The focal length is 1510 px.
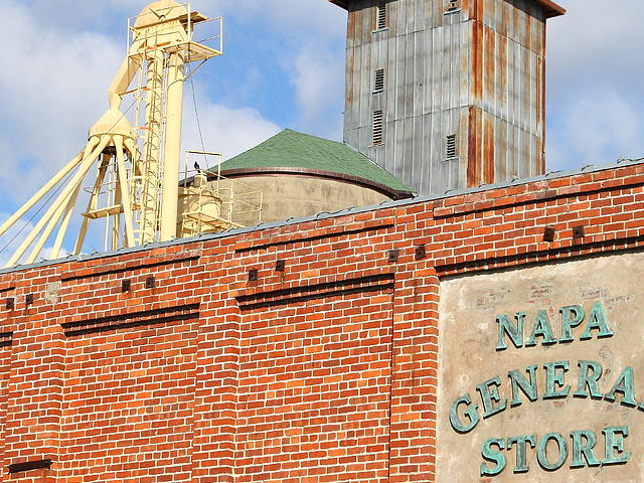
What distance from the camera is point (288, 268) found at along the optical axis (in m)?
19.5

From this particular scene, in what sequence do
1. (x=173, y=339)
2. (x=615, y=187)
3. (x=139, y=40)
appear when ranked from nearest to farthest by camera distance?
1. (x=615, y=187)
2. (x=173, y=339)
3. (x=139, y=40)

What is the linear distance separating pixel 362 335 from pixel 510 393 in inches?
89.6

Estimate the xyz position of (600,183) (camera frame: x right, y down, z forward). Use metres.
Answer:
(3.15, -0.66, 17.05)

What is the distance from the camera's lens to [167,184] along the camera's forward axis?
3605cm

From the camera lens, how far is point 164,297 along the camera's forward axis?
20494mm

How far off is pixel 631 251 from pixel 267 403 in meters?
5.21

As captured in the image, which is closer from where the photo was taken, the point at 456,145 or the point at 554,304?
the point at 554,304

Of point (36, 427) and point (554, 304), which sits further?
point (36, 427)

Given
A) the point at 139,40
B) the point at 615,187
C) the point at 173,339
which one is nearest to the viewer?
the point at 615,187

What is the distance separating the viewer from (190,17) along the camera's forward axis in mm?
37610

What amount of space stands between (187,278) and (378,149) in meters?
22.4

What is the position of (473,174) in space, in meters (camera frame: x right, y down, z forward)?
(4.09, -1.81, 40.75)

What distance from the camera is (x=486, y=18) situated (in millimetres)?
41775

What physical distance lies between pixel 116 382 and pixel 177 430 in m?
1.36

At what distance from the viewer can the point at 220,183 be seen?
36955 mm

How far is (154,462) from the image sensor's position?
19915mm

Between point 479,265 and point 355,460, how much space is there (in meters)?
2.79

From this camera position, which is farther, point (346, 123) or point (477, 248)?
point (346, 123)

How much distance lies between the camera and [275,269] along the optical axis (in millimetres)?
19605

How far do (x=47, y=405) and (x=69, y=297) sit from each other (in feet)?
5.12

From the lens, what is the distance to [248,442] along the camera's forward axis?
63.1ft

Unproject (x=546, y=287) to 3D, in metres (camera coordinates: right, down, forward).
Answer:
(2.57, 0.52, 17.24)
